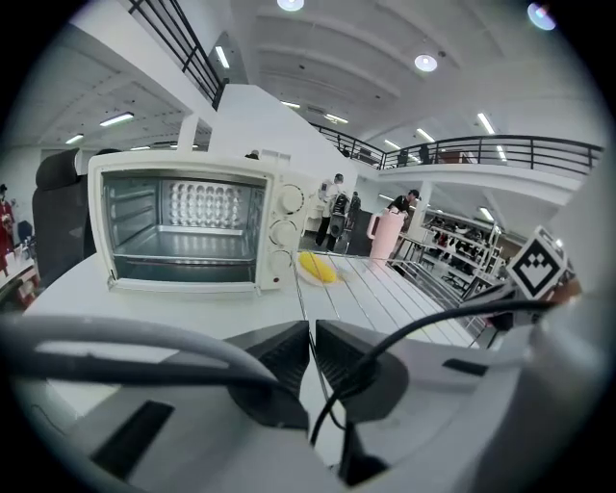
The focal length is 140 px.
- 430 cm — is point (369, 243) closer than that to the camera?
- Yep
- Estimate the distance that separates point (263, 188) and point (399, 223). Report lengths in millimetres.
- Estimated: 497 mm.
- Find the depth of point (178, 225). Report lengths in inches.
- Depth: 14.4 in.
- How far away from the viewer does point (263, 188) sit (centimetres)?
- Roughly 24.9 cm.
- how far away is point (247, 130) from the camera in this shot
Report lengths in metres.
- About 2.716 m.
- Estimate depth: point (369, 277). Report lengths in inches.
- 20.3 in.
